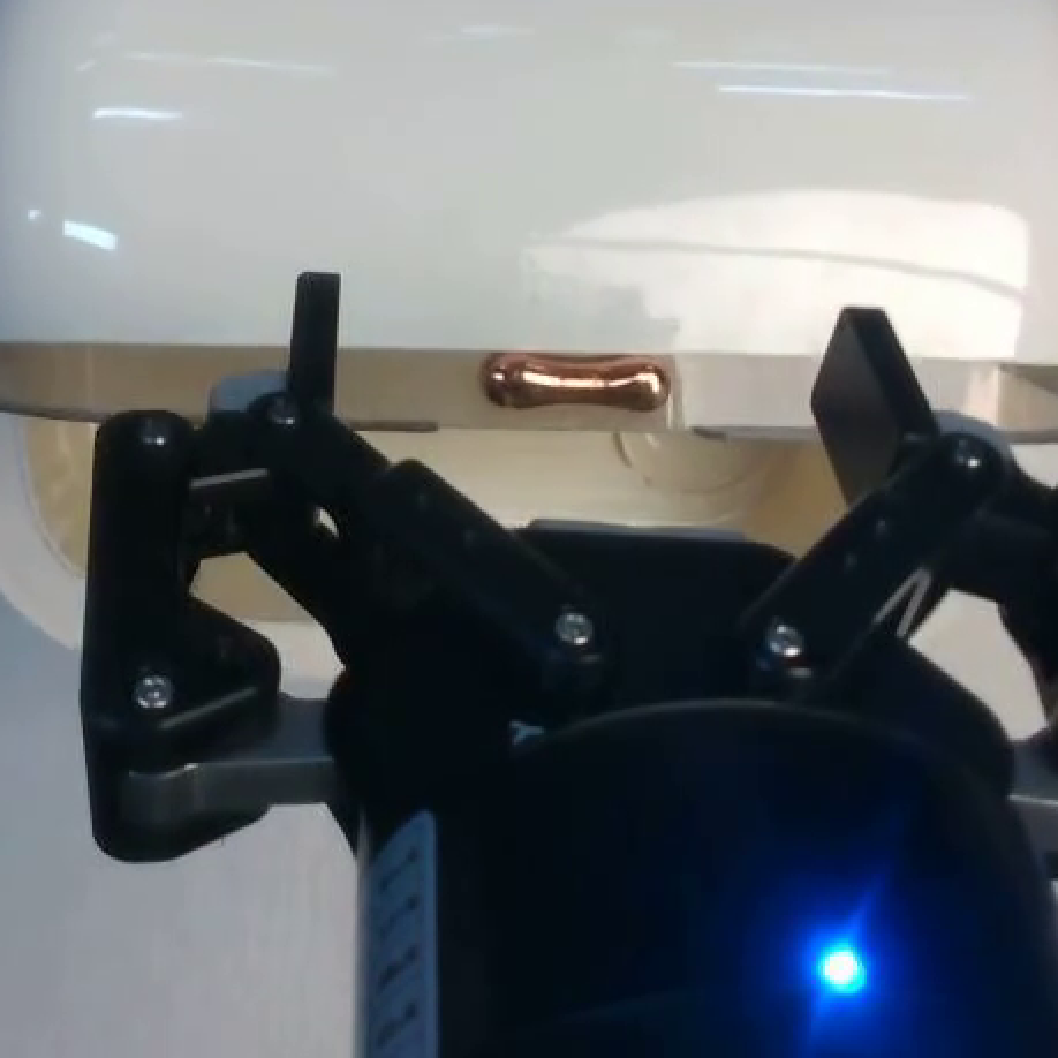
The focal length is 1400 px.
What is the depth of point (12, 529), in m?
0.46
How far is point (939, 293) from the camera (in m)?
0.33
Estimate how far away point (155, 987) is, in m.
0.66
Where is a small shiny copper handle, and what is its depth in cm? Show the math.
Location: (519, 379)
Edges: (482, 380), (669, 384)
Apparent span = sqrt((669 - 482)^2 + (384 - 380)^2) = 187 px
Physical span ≈ 4.3 cm
Depth = focal length * physical span / apparent span = 1400 * 4.3 / 187 = 32.2 cm
